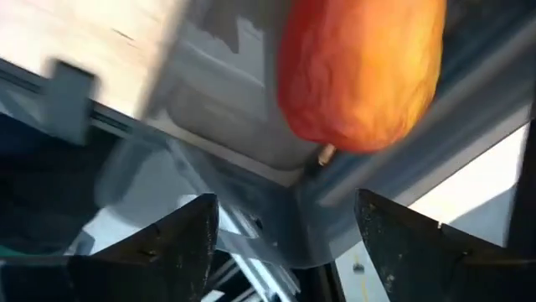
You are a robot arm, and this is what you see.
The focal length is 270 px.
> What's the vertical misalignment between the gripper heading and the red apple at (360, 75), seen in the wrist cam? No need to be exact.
5 centimetres up
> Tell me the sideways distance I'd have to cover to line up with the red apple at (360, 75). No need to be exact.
2 centimetres right
